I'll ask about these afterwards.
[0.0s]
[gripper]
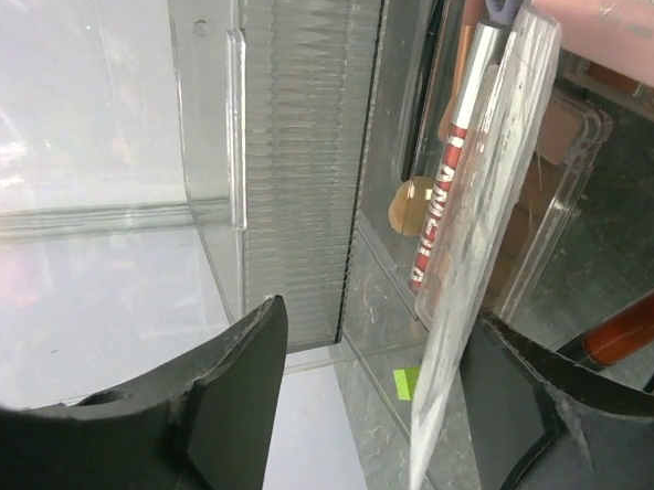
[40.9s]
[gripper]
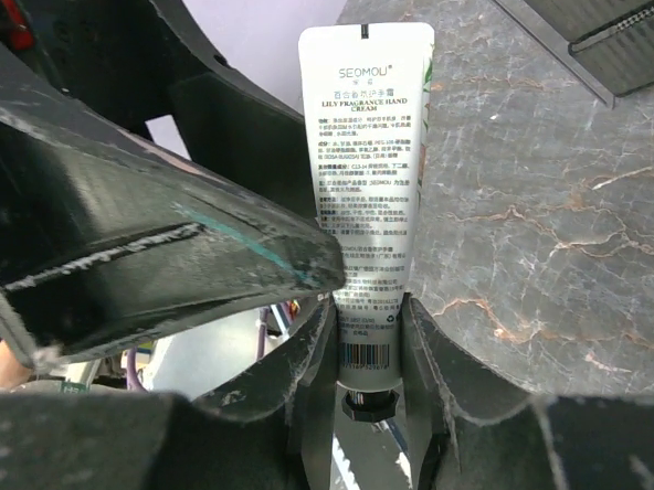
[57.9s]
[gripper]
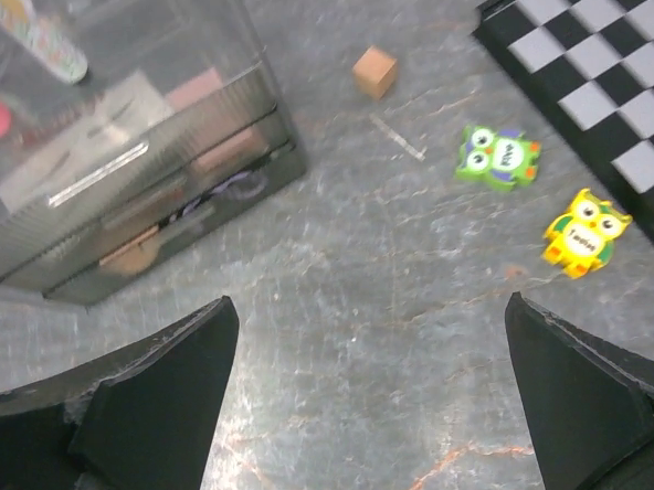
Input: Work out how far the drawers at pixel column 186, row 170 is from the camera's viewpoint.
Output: 0.37 m
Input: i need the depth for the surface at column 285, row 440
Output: 0.40 m
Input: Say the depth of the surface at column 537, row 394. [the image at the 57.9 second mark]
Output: 0.12 m
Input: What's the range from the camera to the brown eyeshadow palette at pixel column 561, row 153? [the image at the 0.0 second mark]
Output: 0.15 m
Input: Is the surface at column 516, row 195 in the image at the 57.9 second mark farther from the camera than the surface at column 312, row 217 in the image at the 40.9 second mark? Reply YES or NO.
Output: YES
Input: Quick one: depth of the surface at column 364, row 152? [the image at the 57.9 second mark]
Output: 0.46 m
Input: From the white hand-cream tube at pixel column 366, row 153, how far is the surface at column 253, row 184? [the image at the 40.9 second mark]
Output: 0.07 m
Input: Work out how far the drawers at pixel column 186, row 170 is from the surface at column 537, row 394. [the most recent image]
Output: 0.31 m
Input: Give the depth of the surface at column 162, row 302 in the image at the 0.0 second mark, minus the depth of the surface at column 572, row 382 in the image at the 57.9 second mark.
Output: 0.66 m
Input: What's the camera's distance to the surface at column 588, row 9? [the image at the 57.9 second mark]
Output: 0.42 m
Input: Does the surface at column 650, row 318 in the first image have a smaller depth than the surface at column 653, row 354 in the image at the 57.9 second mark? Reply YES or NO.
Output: YES
